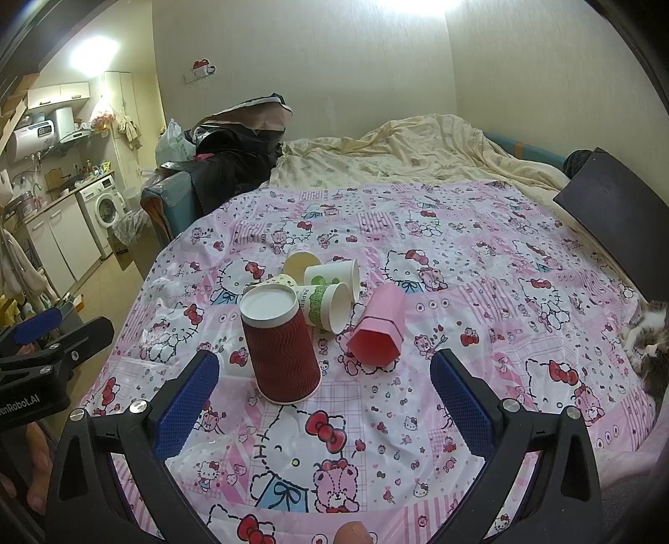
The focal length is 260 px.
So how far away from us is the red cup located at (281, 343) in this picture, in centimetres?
About 23.9 cm.
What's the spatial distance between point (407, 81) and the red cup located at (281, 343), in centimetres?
That's roughly 181.4 cm.
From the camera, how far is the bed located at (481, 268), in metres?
0.428 m.
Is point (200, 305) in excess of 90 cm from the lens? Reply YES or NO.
NO.
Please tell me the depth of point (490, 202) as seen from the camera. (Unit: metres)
Roughly 0.678 m from the viewpoint.
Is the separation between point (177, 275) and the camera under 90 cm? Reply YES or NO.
YES.
